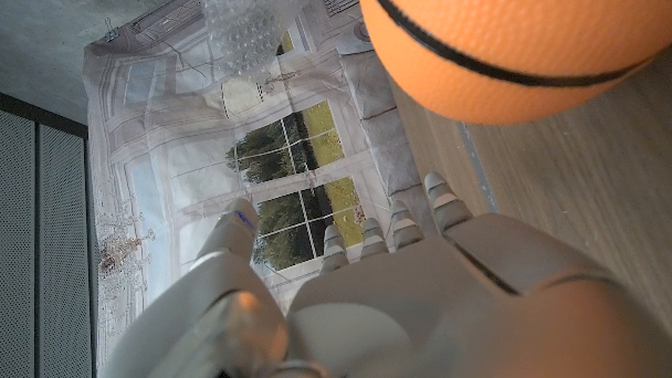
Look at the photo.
Has the ball at column 520, row 51 got more than 5.6 in of space between it and the camera? Yes or no?
no
Has the spot at column 126, row 22 got more than 70 in of space between it and the camera? Yes or no?
no
Has the spot at column 294, row 115 got more than 30 in of space between it and the camera? Yes or no?
no
Has the spot at column 347, row 27 got more than 10 in of space between it and the camera? Yes or no?
yes
Has the spot at column 452, row 136 got more than 5.5 in of space between it and the camera? Yes or no?
yes
